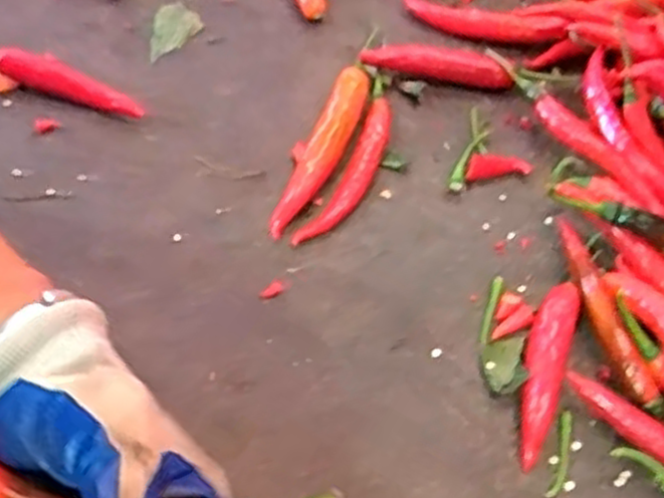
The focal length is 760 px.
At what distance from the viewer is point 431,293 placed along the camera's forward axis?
0.46m

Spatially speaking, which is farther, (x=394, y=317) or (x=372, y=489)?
(x=394, y=317)

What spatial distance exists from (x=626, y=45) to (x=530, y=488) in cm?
29.6

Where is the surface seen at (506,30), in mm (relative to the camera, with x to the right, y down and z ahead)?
(128, -160, 554)

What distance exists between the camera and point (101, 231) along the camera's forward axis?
46.9 cm

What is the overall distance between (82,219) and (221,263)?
9.2cm

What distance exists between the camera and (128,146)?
49.9cm

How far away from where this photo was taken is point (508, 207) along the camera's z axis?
48.5cm

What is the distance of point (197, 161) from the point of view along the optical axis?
49.7 cm

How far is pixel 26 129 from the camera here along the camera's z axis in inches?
19.74

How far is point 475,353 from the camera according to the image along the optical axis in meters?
0.43

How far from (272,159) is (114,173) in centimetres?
10.0

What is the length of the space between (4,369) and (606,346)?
30.8 cm

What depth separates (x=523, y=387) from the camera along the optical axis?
0.41 metres

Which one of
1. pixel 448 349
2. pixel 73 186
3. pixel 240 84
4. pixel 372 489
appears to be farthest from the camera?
pixel 240 84

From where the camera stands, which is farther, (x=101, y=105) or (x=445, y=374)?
(x=101, y=105)

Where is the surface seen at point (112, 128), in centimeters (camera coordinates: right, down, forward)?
(-14.3, -7.9, 50.6)

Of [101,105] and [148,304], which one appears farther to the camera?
[101,105]

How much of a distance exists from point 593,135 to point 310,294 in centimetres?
21.5

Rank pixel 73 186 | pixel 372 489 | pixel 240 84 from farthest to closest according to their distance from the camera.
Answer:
pixel 240 84, pixel 73 186, pixel 372 489

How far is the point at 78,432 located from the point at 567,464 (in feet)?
0.81

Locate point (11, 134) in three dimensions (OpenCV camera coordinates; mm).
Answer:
(-205, -74, 500)

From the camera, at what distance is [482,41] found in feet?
1.83
